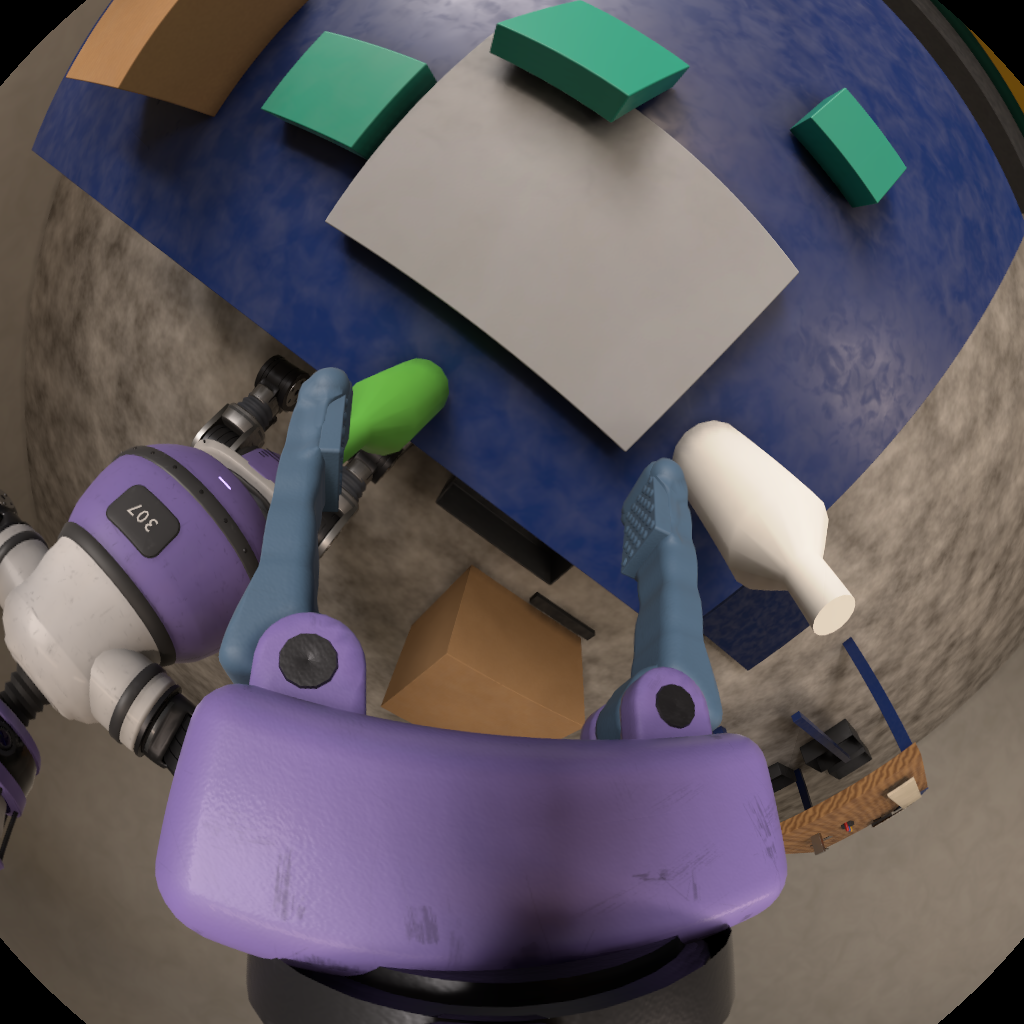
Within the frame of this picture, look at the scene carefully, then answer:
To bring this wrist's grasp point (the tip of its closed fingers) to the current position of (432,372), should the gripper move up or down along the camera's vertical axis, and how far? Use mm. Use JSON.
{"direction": "up", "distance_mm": 118}

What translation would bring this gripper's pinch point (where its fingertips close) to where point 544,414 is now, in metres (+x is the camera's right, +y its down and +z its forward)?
(0.039, -0.084, 0.295)

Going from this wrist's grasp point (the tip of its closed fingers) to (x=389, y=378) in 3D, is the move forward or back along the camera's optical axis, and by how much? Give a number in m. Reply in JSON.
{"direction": "forward", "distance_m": 0.174}

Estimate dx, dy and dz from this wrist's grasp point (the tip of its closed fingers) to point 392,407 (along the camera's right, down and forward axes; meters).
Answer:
(-0.090, -0.059, 0.165)

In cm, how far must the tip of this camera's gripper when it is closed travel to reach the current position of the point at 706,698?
9.9

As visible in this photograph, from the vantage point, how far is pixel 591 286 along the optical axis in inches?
12.77

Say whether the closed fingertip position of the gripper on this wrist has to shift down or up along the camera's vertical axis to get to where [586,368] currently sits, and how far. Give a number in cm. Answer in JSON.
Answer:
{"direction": "up", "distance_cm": 11.4}

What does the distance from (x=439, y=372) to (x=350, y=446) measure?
0.185m

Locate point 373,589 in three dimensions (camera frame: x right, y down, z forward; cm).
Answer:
(-63.0, 35.2, 172.9)

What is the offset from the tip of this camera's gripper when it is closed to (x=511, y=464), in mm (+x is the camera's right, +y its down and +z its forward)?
(3, -32, 327)

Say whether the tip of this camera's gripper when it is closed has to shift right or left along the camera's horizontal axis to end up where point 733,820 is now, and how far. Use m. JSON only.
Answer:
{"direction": "right", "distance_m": 0.035}

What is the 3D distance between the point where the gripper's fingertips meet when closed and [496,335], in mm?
264

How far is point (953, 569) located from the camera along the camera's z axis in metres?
1.400

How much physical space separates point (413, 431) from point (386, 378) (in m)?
0.050

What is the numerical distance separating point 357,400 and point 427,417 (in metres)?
0.082

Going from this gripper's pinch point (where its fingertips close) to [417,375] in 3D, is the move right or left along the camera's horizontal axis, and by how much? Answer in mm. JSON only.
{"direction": "left", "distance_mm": 84}

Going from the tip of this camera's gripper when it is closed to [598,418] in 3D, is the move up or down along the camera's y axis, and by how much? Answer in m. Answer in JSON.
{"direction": "up", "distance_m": 0.070}

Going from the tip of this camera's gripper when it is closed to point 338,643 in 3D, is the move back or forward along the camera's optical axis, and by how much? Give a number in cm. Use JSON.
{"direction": "back", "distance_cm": 7.8}

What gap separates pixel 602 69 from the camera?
0.178 metres

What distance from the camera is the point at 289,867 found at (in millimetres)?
23
